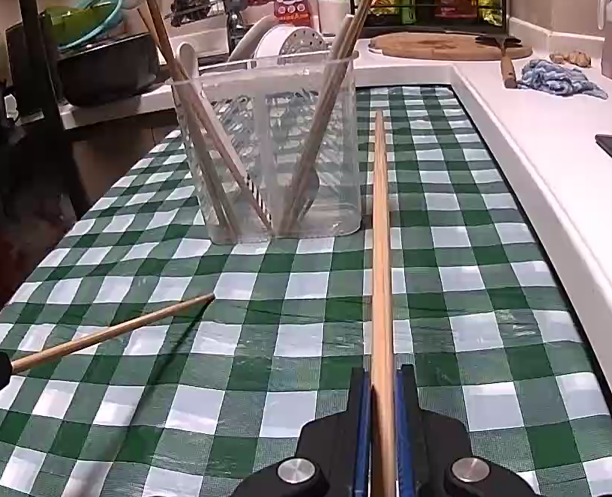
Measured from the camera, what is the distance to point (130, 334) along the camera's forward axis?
0.33m

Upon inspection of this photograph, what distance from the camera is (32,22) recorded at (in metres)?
0.74

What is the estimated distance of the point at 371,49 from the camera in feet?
2.98

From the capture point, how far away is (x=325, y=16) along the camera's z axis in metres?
1.18

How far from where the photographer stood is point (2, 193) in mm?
907

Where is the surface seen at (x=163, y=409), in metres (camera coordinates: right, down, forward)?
(-0.090, 0.097, 0.263)

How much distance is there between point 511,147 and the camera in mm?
394

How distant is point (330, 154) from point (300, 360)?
0.557 feet

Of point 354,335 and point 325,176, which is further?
point 325,176

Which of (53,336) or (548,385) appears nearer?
(548,385)

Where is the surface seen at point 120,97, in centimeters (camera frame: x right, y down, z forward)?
(-37.9, -30.0, 83.5)

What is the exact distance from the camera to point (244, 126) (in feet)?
1.18

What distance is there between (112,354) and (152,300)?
6.1 cm

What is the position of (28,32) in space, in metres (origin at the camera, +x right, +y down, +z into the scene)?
(-0.588, -0.439, 0.744)

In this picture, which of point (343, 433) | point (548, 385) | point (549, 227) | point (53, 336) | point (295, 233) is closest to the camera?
point (343, 433)

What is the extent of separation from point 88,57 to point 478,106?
68.3cm

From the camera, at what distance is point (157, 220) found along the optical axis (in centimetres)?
47.6

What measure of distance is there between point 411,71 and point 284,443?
2.306 feet

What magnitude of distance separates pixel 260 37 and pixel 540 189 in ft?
2.81

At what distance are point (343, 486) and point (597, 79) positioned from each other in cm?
81.9

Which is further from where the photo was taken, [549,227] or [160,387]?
[549,227]

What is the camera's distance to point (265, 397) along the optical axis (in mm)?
262

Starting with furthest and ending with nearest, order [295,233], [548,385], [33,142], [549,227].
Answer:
[33,142]
[295,233]
[549,227]
[548,385]
